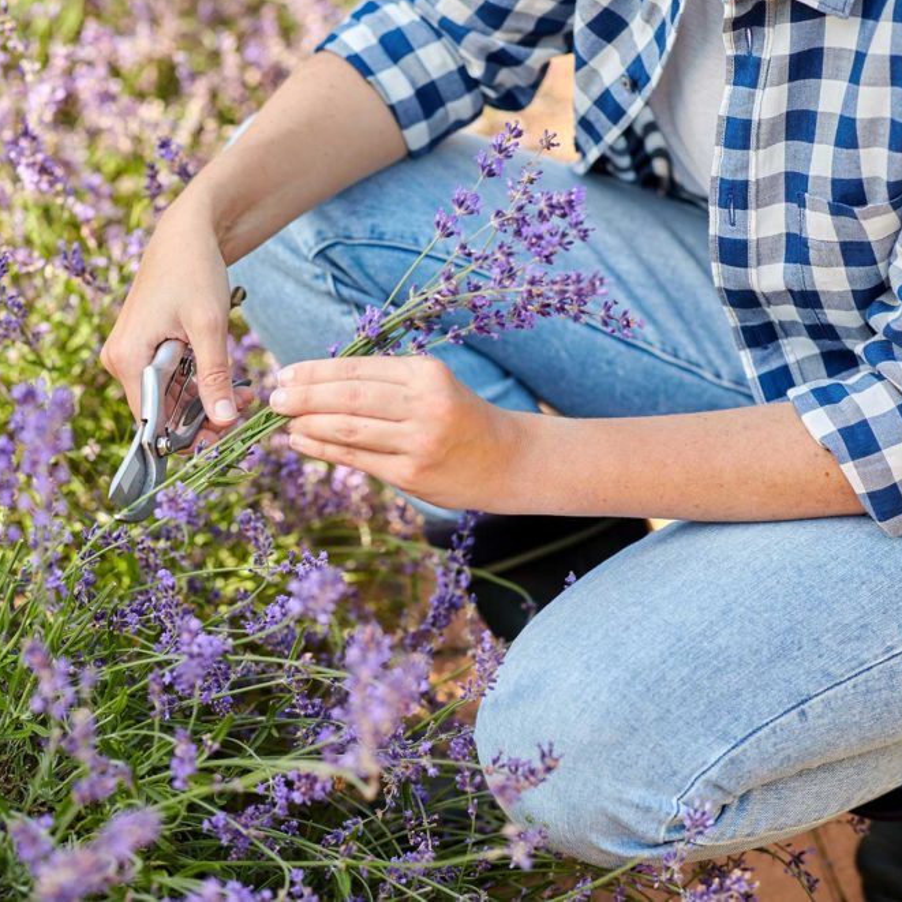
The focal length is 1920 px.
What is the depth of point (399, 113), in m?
1.376
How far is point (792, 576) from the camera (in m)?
1.160
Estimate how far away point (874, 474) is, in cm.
113.5
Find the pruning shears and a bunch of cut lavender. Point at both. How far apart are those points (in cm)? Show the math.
Pruning shears: pixel (163, 425), depth ≈ 117.7 cm
Bunch of cut lavender: pixel (466, 285), depth ≈ 118.1 cm
Gap in the image plane ≈ 20.5 cm
Depth gap = 118.1 - 117.7 = 0.4 cm
Distance = √(gap in the image plane² + depth gap²) = √(20.5² + 0.4²) = 20.5 cm
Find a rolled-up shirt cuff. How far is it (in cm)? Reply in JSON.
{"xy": [883, 449], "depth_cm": 112.8}
